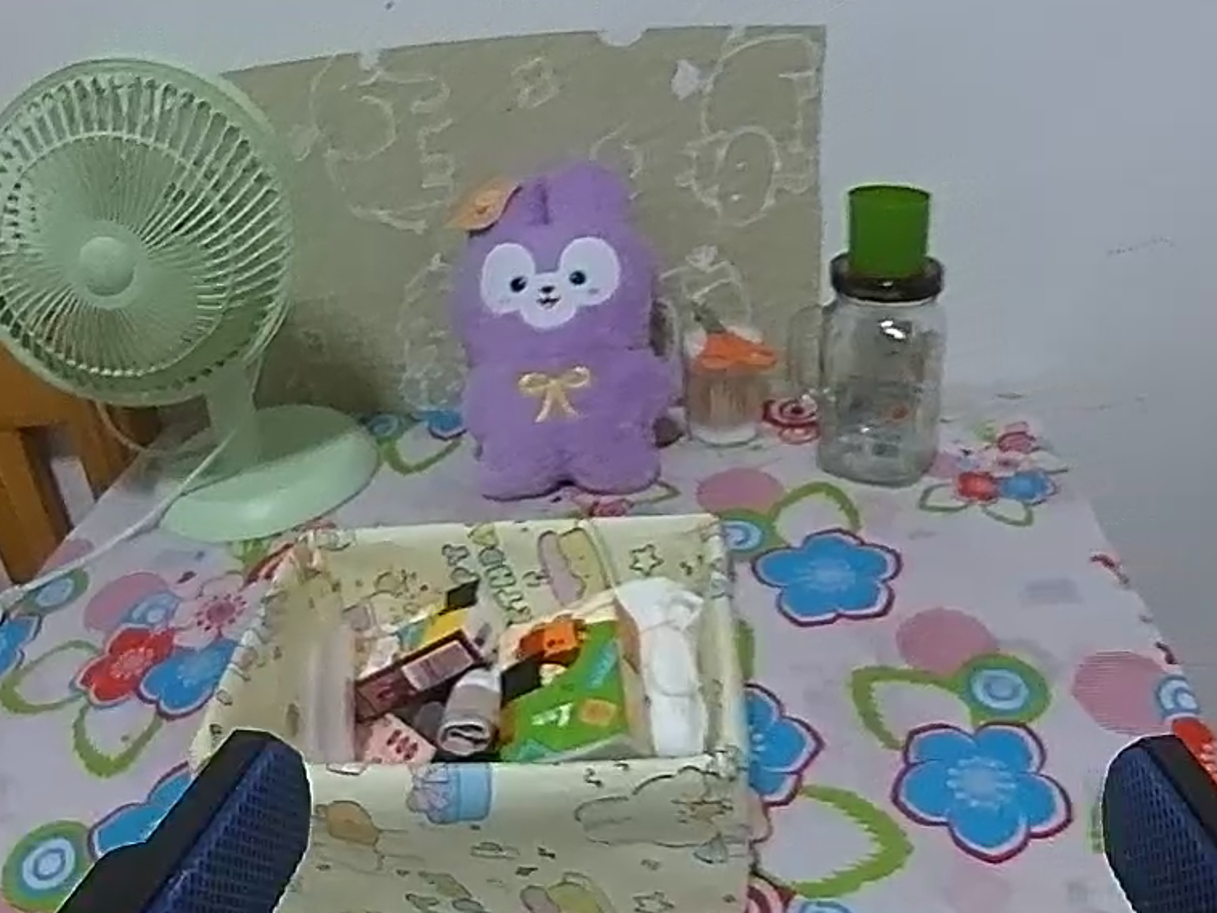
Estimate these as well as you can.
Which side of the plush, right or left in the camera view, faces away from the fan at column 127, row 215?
Right.

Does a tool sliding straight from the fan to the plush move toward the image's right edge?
Yes.

